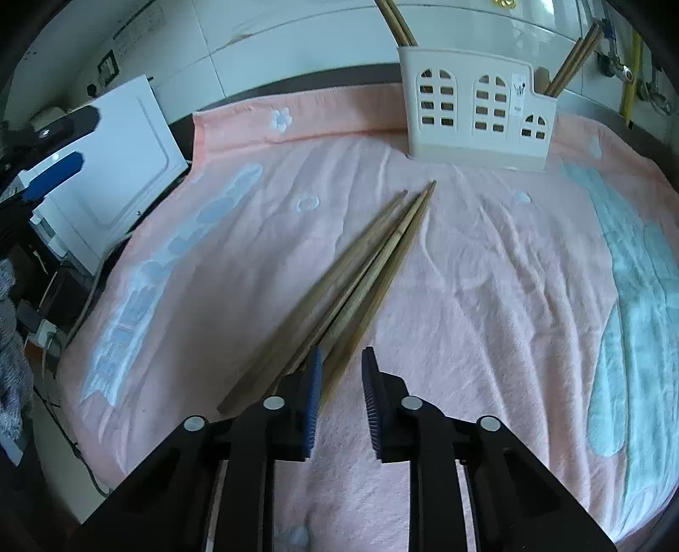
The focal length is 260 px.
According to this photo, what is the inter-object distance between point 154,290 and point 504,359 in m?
0.31

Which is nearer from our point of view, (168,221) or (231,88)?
(168,221)

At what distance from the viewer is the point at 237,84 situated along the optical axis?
0.35m

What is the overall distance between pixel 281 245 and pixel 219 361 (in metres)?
0.11

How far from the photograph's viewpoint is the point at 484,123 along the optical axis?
214mm

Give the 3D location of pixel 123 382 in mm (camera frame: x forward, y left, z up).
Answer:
(164, 194, -84)

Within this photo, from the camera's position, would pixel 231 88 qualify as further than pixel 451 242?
Yes

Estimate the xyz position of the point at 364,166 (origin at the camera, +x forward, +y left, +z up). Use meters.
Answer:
(0.285, -0.031, 0.146)

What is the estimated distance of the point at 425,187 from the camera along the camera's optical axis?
239mm

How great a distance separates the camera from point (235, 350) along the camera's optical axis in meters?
0.17

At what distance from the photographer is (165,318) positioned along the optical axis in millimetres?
198

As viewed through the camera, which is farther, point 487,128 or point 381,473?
point 487,128

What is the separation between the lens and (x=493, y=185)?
0.745 ft

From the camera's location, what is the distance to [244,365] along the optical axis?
15.8cm

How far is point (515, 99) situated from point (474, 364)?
277mm

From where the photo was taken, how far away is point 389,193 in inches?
9.50

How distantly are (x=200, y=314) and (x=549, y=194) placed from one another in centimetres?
37.3

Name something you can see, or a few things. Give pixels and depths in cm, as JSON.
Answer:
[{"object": "pink towel", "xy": [488, 277], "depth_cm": 16.3}, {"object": "holder", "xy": [478, 112], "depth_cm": 20.6}]
